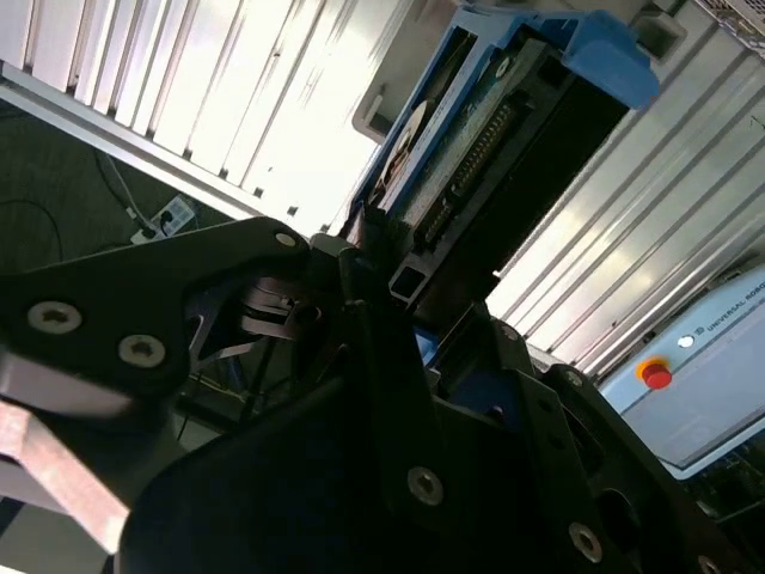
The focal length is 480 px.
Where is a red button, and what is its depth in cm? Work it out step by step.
Pixel: (654, 374)
Opposite edges: (646, 358), (661, 388)
Span in the image = √((661 − 646)² + (388 − 358)²) = 34 px
Actual span ≈ 3.7 cm
Depth = focal length × actual span ÷ span in the image = 480 × 3.7 ÷ 34 = 52.2 cm
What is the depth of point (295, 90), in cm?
44.8
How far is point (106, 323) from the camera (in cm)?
7.1
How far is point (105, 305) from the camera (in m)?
0.074
